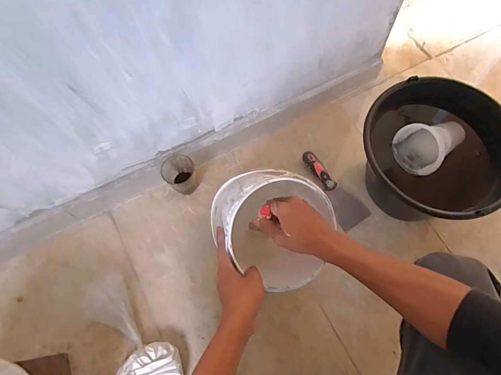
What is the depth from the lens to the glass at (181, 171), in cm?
75.0
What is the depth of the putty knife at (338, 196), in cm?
78.0
